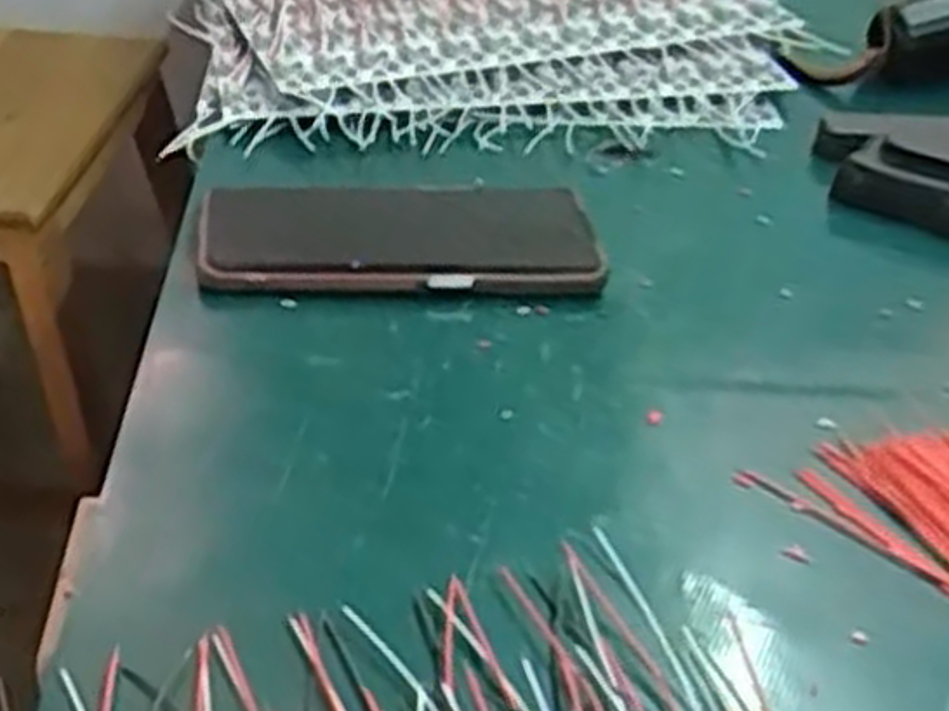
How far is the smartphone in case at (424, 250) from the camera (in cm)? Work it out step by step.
Edges: (196, 242), (599, 242)
True size ~ 16.9 cm
Apparent size = 599 - 196 = 403 px
Focal length ~ 1290 px
Distance = focal length * true size / apparent size = 1290 * 16.9 / 403 = 54.1 cm
